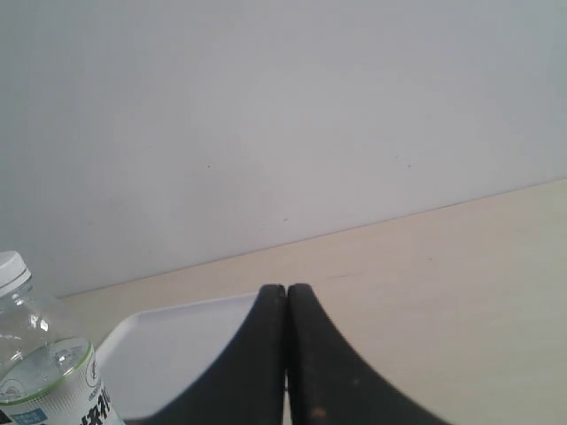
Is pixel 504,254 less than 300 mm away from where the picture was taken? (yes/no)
No
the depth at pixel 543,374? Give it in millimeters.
353 mm
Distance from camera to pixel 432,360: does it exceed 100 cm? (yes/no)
No
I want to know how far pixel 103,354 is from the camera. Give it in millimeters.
566 mm
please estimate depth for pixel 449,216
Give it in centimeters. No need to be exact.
63 cm
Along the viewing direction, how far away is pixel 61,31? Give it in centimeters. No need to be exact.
59 cm
